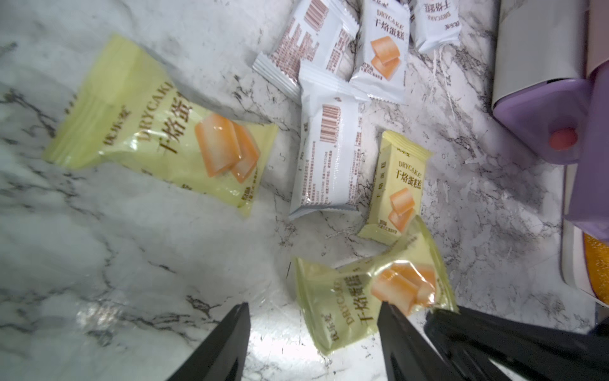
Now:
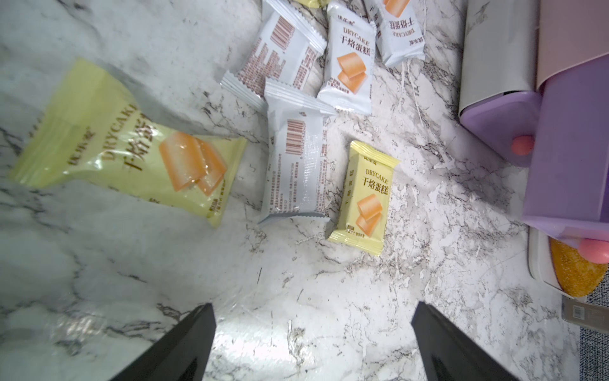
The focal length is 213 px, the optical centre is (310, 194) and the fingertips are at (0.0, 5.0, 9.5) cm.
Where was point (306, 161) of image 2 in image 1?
[340, 149]
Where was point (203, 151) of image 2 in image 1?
[237, 135]
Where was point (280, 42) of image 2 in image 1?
[313, 23]
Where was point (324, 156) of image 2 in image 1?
[358, 145]
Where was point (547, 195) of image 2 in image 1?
[601, 192]
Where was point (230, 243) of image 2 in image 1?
[260, 235]
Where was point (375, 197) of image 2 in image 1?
[407, 191]
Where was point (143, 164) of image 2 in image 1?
[178, 147]
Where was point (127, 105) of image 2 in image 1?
[163, 83]
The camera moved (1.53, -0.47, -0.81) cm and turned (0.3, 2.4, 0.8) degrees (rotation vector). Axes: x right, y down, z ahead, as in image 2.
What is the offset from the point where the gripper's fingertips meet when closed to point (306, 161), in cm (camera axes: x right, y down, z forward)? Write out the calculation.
In image 1: (340, 149)
Lens distortion: small
Without the rotation = (340, 149) rotated by (-0.3, -2.4, -0.8) degrees = (330, 150)
Parallax in x = 330 - 306 = 24 px
Pixels from centre = 330 - 310 = 20 px
Depth = (focal length * move right - pixels from centre * move ahead) / parallax = (213 * 1.53 - 20 * (-0.81)) / 24 = (325.89 - (-16.2)) / 24 = 342.09 / 24 = 14.3 cm
Right of the camera = (x - centre x) * depth / focal length = (306 - 310) * 14.3 / 213 = -0.3 cm
Down from the camera = (y - centre y) * depth / focal length = (161 - 194) * 14.3 / 213 = -2.2 cm
From the fingertips = (right, down, depth) - fingertips = (-0.3, -2.2, 14.3) - (0.0, 5.0, 9.5) = (-0.3, -7.2, 4.8) cm
Would the fingertips close on that exact spot? no
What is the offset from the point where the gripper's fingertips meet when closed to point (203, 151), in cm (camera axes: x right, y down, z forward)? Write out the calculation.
In image 1: (237, 135)
Lens distortion: small
Without the rotation = (237, 135) rotated by (-0.3, -2.4, -0.8) degrees = (226, 136)
Parallax in x = 226 - 203 = 23 px
Pixels from centre = 226 - 310 = -84 px
Depth = (focal length * move right - pixels from centre * move ahead) / parallax = (213 * 1.53 - (-84) * (-0.81)) / 23 = (325.89 - 68.04) / 23 = 257.85 / 23 = 11.2 cm
Right of the camera ≈ -5.7 cm
Down from the camera ≈ -2.1 cm
From the fingertips = (right, down, depth) - fingertips = (-5.7, -2.1, 11.2) - (0.0, 5.0, 9.5) = (-5.7, -7.1, 1.7) cm
Would the fingertips close on that exact spot? no
